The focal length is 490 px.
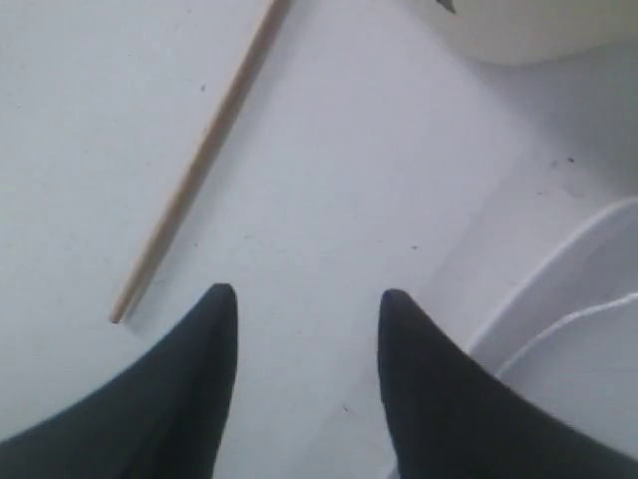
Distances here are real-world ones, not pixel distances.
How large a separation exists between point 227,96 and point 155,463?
0.611 ft

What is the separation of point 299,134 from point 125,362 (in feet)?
0.43

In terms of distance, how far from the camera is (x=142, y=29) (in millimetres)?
233

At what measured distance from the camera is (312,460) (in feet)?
0.72

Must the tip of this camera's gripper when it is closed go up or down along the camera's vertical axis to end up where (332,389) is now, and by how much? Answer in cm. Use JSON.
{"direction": "down", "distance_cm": 4.4}

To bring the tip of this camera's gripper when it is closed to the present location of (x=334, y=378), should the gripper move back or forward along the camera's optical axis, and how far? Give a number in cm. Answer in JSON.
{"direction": "forward", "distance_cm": 10.2}

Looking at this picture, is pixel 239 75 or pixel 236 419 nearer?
pixel 236 419

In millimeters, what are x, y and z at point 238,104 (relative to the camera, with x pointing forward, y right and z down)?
(228, -37, -52)

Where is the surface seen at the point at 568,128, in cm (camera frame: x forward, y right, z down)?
(22.8, 11.5, -4.1)

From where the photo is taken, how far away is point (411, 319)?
0.11 m

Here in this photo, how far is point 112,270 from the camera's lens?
227 millimetres

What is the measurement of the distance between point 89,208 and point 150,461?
0.619 feet

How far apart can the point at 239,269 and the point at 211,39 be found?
0.357 ft

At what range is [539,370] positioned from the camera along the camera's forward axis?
0.22 meters

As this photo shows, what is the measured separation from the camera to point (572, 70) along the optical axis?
0.23m

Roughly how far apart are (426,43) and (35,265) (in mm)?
207

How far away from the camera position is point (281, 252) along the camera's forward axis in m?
0.23

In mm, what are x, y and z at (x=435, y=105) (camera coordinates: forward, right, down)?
(230, 55, -52)

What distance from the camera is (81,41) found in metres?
0.23

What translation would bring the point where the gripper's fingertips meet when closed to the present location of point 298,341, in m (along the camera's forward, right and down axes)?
(0.104, -0.010, 0.023)

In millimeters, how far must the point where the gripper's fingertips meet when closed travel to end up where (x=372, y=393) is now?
114

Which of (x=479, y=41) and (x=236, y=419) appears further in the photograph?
(x=479, y=41)

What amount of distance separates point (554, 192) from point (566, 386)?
86mm

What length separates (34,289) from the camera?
227 millimetres

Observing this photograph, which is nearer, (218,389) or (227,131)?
(218,389)
